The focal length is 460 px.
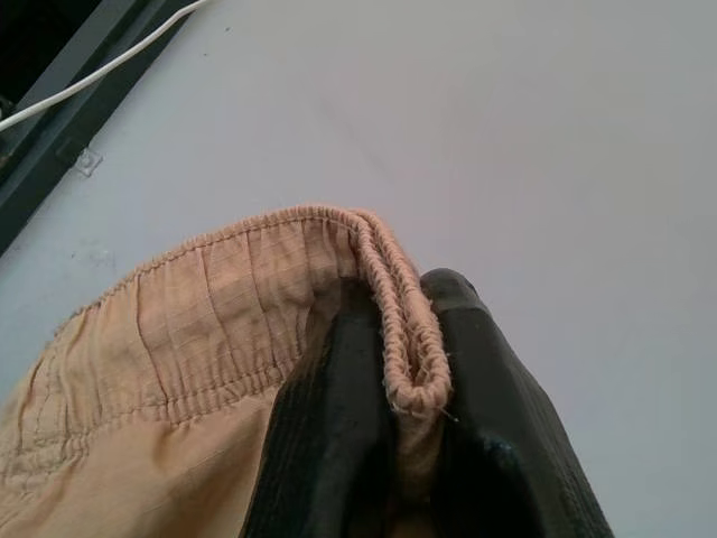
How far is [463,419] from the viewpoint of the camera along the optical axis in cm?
5.5

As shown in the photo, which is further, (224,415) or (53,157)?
(53,157)

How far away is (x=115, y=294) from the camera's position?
10.8 centimetres

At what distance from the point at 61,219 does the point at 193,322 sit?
610 millimetres

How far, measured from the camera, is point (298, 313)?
3.90 inches

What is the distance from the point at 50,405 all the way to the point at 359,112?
498 mm

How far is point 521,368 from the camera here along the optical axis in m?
0.064

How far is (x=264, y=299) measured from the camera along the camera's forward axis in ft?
0.330

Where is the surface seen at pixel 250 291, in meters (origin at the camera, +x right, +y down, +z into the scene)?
(-0.024, 0.007, 0.101)

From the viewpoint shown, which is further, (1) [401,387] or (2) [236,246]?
(2) [236,246]

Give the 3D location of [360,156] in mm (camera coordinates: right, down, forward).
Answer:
(3, -124, 533)

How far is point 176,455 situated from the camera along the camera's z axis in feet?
0.306

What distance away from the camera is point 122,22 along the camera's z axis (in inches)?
23.71

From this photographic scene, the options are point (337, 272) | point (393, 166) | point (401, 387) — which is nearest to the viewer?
point (401, 387)

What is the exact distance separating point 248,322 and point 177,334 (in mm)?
16

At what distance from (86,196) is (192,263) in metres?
0.592

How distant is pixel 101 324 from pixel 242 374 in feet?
0.117

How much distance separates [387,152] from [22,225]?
1.633 feet

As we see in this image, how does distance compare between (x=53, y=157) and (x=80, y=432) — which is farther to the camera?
(x=53, y=157)

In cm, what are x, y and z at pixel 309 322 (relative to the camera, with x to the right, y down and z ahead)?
(-1.0, 1.3, 9.7)

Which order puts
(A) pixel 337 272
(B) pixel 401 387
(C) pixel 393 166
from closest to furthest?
1. (B) pixel 401 387
2. (A) pixel 337 272
3. (C) pixel 393 166

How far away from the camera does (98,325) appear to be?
0.105m

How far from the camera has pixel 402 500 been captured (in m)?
0.063
